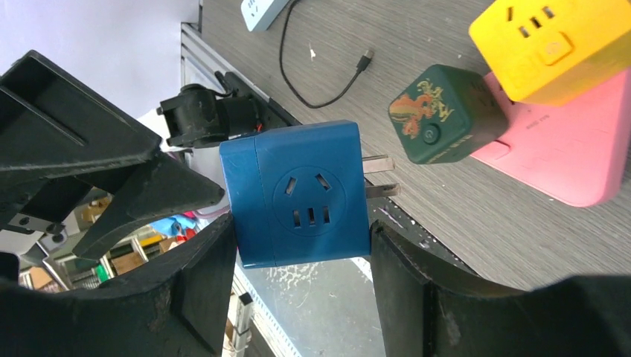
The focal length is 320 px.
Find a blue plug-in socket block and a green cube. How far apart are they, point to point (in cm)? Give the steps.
Blue plug-in socket block: pixel (292, 166), depth ≈ 13.2 cm
Green cube: pixel (448, 118), depth ≈ 21.5 cm
Gap in the image plane ≈ 10.6 cm
Depth gap = 21.5 - 13.2 = 8.3 cm
Straight-line distance = √(gap in the image plane² + depth gap²) = √(10.6² + 8.3²) = 13.5 cm
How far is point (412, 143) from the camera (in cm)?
24.1
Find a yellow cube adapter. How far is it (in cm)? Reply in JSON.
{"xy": [553, 44], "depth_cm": 16.2}
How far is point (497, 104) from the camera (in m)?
0.234
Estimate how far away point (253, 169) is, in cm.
13.3
